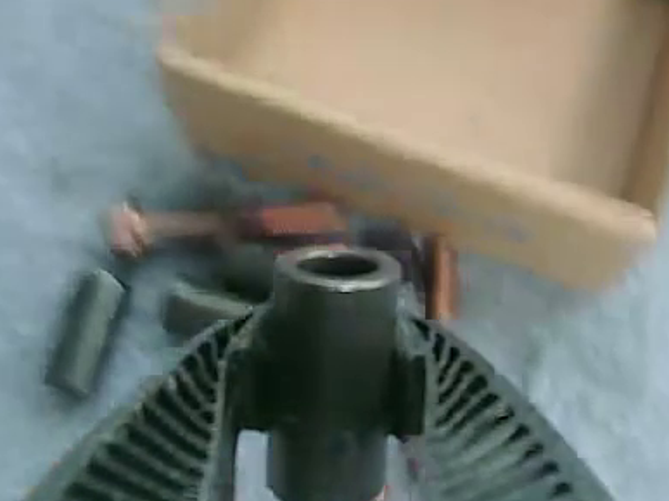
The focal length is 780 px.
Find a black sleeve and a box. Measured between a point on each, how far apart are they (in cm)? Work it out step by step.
Black sleeve: at (332, 372), depth ≈ 10.8 cm
Box: at (410, 171), depth ≈ 23.1 cm
Gap in the image plane ≈ 3.4 cm
Depth gap = 23.1 - 10.8 = 12.3 cm
Total distance = sqrt(gap in the image plane^2 + depth gap^2) = sqrt(3.4^2 + 12.3^2) = 12.8 cm
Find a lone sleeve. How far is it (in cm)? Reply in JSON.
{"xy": [87, 327], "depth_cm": 23.0}
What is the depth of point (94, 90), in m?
0.278
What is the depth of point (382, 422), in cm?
11.4
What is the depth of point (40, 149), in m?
0.268
